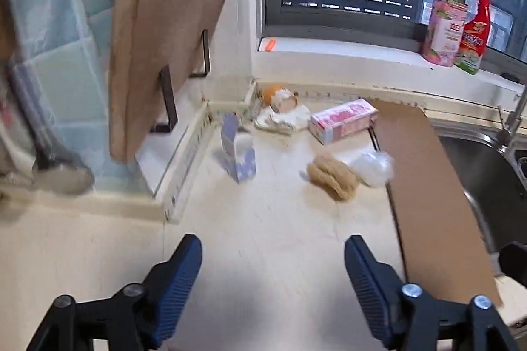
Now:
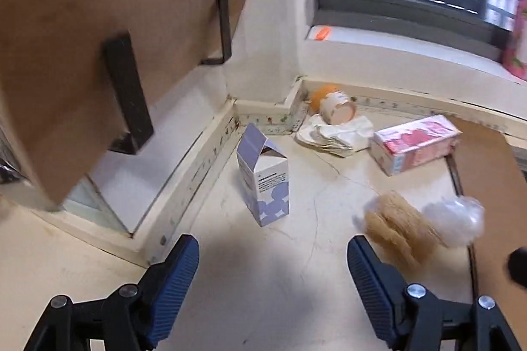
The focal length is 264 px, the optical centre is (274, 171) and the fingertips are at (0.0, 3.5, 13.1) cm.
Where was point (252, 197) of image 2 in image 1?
[232, 161]
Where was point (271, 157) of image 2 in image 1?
[243, 134]
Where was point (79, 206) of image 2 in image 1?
[110, 181]
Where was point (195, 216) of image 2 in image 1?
[191, 183]
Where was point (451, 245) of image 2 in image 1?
[371, 185]
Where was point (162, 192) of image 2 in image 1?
[169, 167]
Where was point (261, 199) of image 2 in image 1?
[238, 162]
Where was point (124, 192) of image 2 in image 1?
[149, 165]
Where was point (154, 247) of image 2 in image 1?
[168, 202]
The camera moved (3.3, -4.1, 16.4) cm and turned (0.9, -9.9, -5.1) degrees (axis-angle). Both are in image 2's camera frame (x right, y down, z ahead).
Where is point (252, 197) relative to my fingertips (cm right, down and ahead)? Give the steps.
Match in image 1: (232, 161)
Lens distortion: small
Without the rotation = (232, 161) rotated by (-0.9, 9.9, 5.1) degrees = (279, 164)
Shift in y = 164 - 197 = -33 px
Pixels from centre = 164 - 171 = -7 px
Depth = (focal length * move down - pixels from centre * move ahead) / shift = (264 * (-4.1) - (-7) * 16.4) / (-33) = (-1082.4 - (-114.8)) / (-33) = -967.6 / (-33) = 29.3 cm
Right of the camera = (x - centre x) * depth / focal length = (252 - 274) * 29.3 / 264 = -2.4 cm
Down from the camera = (y - centre y) * depth / focal length = (197 - 171) * 29.3 / 264 = 2.9 cm
Offset = (right, down, depth) - fingertips = (-2.4, 2.9, 29.3) - (0.0, 3.5, 13.1) = (-2.4, -0.6, 16.2) cm
Would the fingertips close on that exact spot? no
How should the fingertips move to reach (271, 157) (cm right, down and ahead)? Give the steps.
Match in image 1: (243, 134)
Lens distortion: small
Without the rotation = (243, 134) rotated by (-0.9, 9.9, 5.1) degrees = (292, 138)
Shift in x = 292 - 271 = 21 px
Pixels from centre = 292 - 274 = 18 px
Depth = (focal length * move right - pixels from centre * move ahead) / shift = (264 * 3.3 - 18 * 16.4) / 21 = (871.2 - 295.2) / 21 = 576 / 21 = 27.4 cm
Right of the camera = (x - centre x) * depth / focal length = (271 - 274) * 27.4 / 264 = -0.3 cm
Down from the camera = (y - centre y) * depth / focal length = (157 - 171) * 27.4 / 264 = -1.5 cm
Offset = (right, down, depth) - fingertips = (-0.3, -1.5, 27.4) - (0.0, 3.5, 13.1) = (-0.3, -5.0, 14.3) cm
Would the fingertips close on that exact spot? no
